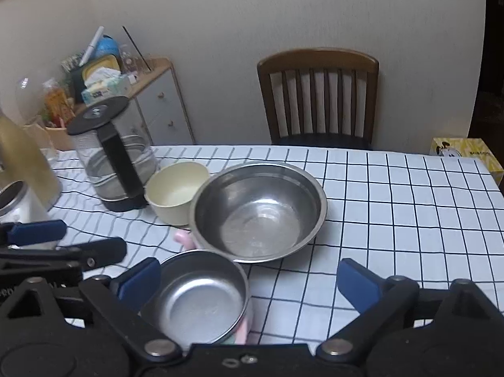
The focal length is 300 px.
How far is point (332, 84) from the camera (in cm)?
108.4
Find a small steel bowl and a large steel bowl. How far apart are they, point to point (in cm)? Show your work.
Small steel bowl: pixel (202, 301), depth ≈ 33.6 cm
Large steel bowl: pixel (259, 211), depth ≈ 47.2 cm
Difference in the image plane ≈ 12.2 cm
Depth difference = 47.2 - 33.6 = 13.6 cm
Straight-line distance = √(difference in the image plane² + depth difference²) = √(12.2² + 13.6²) = 18.3 cm
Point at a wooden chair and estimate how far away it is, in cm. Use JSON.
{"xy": [319, 96], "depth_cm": 113.2}
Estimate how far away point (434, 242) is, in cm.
36.7
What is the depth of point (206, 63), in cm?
115.1
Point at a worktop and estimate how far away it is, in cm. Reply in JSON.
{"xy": [418, 199], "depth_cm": 43.2}
